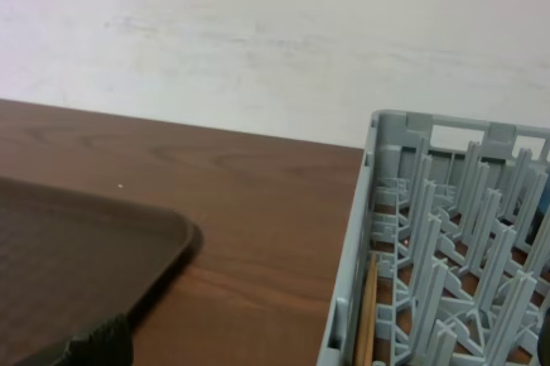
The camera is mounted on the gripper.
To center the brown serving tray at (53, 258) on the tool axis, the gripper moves 0.246 meters to the left and 0.127 meters down.
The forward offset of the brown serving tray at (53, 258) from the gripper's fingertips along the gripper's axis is 0.228 meters.
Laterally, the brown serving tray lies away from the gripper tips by 0.246 meters to the left.
